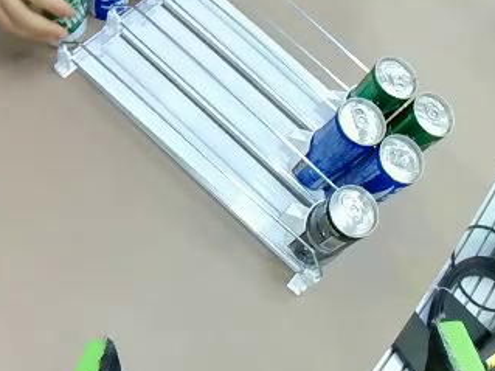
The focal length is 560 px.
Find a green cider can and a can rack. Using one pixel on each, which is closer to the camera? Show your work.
Green cider can: at (390, 81), depth ≈ 56.3 cm
Can rack: at (224, 95), depth ≈ 66.2 cm
Compare the depths: 56.3 < 66.2
Closer to the camera: green cider can
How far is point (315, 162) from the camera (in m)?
0.600
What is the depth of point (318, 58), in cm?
72.7
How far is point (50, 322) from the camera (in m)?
0.533
